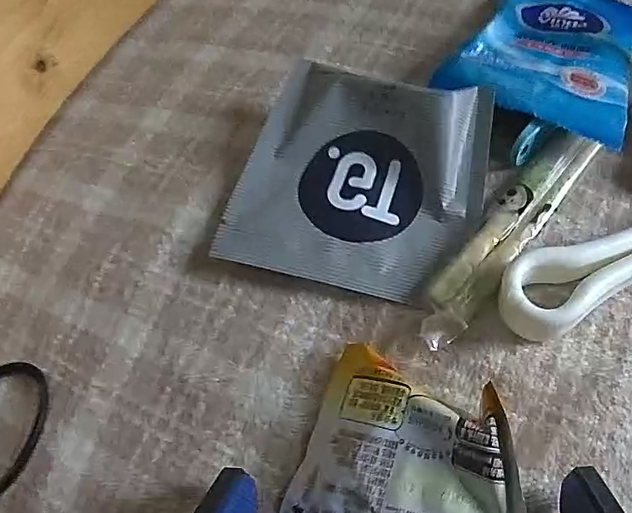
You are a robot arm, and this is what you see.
Operator: Find the distance between the crumpled creamer sachet at pixel (410, 495) and the camera.
(a) 101 millimetres
(b) 63 millimetres
Robot: a
Operator: depth of the point at (248, 296)
(a) 99 millimetres
(b) 144 millimetres
Robot: b
Operator: Which lies at a shorter distance from the camera: the point at (238, 409) or the point at (97, 82)?
(a) the point at (238, 409)
(b) the point at (97, 82)
Robot: a
Operator: Give me the range from the camera to the point at (228, 123).
(a) 355 millimetres
(b) 251 millimetres
(c) 178 millimetres
Robot: c
Operator: Distance of the point at (130, 449) from the lens?
(a) 65 millimetres
(b) 92 millimetres
(c) 129 millimetres
Robot: c
